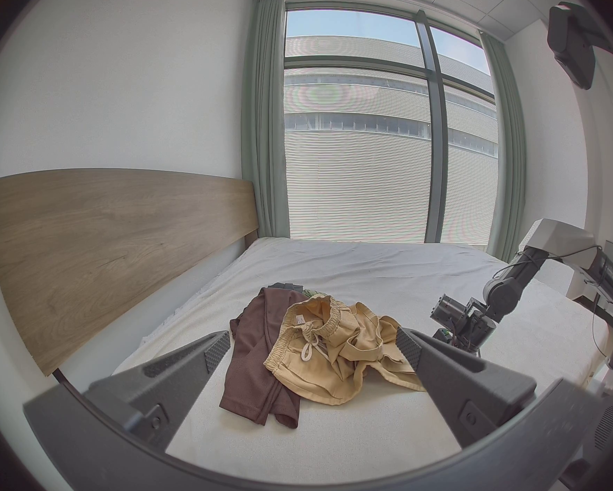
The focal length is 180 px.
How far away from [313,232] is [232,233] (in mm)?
744

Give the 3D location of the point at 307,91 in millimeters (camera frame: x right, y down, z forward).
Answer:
(7, -1331, 1271)

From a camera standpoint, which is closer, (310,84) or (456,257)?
(456,257)

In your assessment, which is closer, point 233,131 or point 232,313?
point 232,313

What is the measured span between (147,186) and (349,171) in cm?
139.6

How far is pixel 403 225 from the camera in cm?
154.1

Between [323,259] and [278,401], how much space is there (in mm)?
832

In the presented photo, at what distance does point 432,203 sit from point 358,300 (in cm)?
139.0

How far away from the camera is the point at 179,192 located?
60.8 cm

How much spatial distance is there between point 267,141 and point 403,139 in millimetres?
1173

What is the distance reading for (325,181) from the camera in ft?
4.83

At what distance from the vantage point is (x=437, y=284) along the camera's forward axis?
727 mm

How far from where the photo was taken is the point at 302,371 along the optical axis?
13.38 inches

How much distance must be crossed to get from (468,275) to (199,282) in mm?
1381

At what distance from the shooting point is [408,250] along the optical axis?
3.963ft

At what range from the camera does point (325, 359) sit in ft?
1.26

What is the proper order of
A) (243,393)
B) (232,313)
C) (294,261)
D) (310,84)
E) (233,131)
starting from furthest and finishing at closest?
(310,84) > (233,131) > (294,261) > (232,313) > (243,393)

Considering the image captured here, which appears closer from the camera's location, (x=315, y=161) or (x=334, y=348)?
(x=334, y=348)

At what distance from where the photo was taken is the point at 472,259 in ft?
3.26

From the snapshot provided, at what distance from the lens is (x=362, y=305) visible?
484 millimetres

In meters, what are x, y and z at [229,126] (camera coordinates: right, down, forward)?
(-0.535, -0.817, 1.047)

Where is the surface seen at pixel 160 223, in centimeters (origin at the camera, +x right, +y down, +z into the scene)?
(-50.4, -7.3, 51.9)

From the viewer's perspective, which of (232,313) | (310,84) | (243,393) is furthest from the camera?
(310,84)
